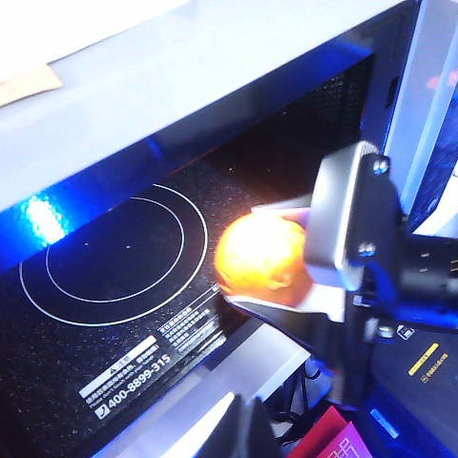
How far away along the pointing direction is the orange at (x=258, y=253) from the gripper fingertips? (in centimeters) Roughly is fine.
17
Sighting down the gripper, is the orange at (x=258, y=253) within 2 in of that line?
no
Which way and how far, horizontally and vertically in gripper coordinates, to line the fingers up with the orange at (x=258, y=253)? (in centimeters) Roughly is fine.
left by 1, then down by 7
